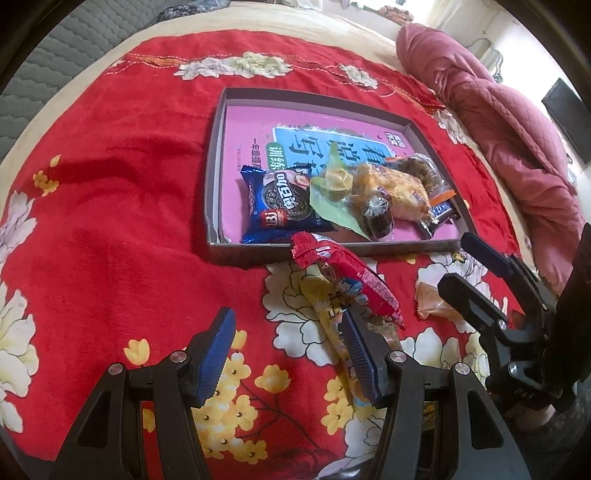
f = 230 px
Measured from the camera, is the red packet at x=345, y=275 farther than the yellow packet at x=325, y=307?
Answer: No
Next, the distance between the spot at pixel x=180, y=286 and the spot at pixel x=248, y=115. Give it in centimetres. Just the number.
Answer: 22.3
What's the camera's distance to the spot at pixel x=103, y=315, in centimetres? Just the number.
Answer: 11.8
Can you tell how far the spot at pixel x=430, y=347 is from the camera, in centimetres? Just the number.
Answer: 17.6
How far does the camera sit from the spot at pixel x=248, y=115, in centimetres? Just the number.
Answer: 24.6
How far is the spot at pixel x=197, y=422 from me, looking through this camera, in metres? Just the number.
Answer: 0.103
